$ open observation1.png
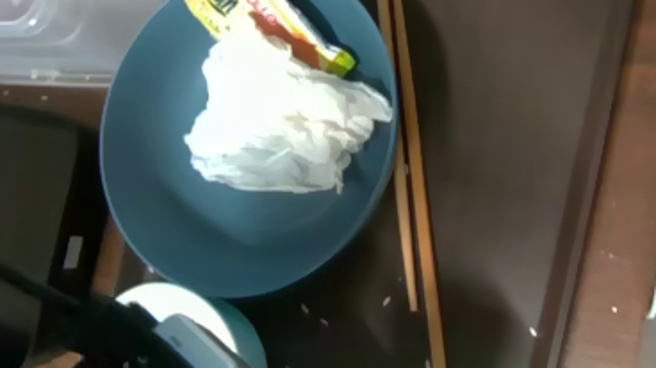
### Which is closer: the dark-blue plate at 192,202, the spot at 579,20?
the spot at 579,20

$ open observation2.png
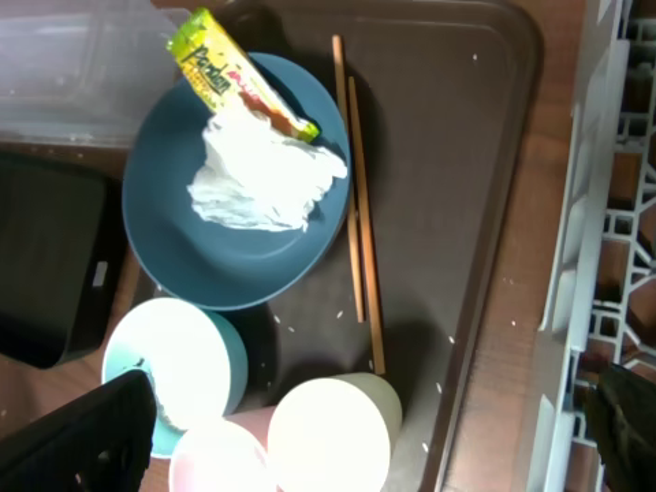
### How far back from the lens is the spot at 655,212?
about 26.7 cm

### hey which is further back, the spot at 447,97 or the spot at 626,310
the spot at 447,97

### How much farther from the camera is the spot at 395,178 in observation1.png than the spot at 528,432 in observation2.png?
8.3 cm

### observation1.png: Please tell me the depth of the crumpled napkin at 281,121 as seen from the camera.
about 36.6 cm

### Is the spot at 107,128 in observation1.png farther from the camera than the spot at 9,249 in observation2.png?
no

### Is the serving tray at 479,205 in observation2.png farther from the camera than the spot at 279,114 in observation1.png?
no

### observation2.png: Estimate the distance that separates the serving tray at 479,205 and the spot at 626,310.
about 11.9 cm

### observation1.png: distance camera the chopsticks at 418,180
about 34.3 cm

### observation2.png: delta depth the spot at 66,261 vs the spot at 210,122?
about 8.7 cm

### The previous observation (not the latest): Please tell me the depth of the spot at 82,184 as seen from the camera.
about 42.7 cm

